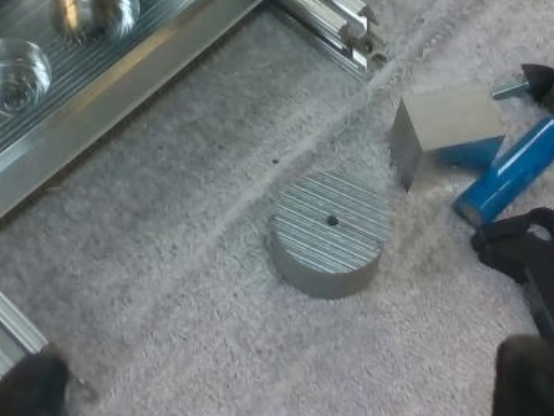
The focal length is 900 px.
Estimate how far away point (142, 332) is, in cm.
38.7
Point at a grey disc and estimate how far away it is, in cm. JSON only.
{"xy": [332, 222], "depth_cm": 38.6}
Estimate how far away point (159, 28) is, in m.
0.40
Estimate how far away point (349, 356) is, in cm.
38.4
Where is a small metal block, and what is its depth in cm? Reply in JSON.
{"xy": [442, 127], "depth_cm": 39.9}
